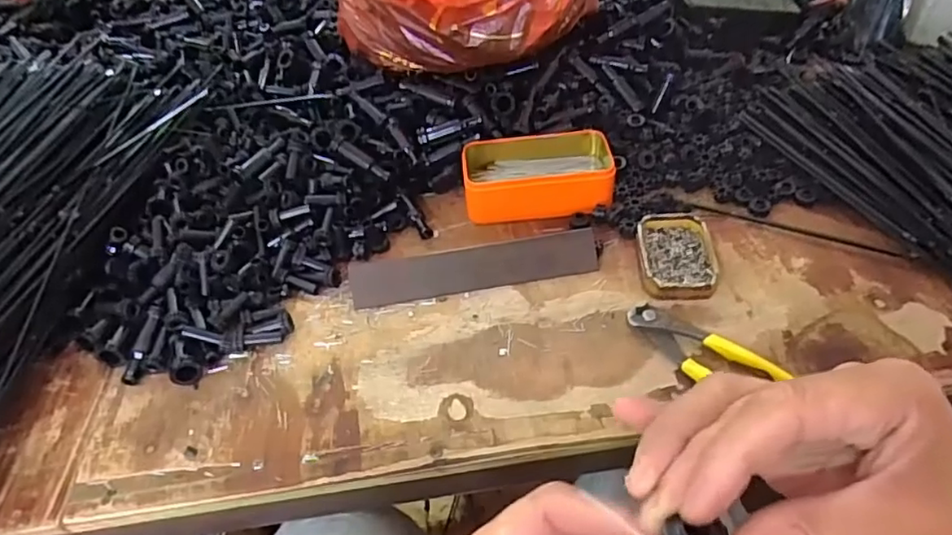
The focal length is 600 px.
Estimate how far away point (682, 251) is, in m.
0.519
